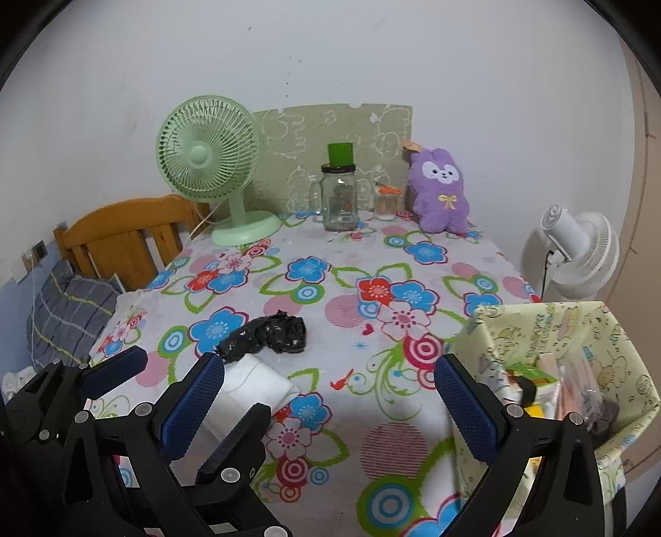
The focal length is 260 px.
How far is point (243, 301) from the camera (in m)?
0.36
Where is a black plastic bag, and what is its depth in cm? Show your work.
Location: (281, 331)
Edges: (221, 341), (306, 329)
Apparent size = √((306 - 221)² + (341 - 329)²) = 86 px
True size ≈ 9.5 cm
Distance from the camera = focal length · true size / apparent size = 260 · 9.5 / 86 = 28.7 cm
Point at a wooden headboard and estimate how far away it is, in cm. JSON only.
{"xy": [111, 234], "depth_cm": 66.7}
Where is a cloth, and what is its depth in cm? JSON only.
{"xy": [382, 295], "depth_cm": 35.1}
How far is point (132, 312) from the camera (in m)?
0.35
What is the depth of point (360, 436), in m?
0.19
